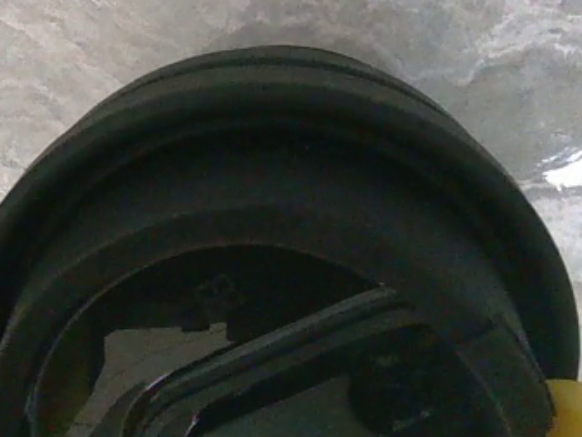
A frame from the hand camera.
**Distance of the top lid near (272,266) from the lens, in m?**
0.077 m

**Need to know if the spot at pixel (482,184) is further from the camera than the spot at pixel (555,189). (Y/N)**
N

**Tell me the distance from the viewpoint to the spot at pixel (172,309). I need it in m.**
0.080 m

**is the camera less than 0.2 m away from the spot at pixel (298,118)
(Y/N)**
Y

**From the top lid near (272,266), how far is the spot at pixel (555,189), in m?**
0.092 m

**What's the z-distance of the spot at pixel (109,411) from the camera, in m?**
0.086 m

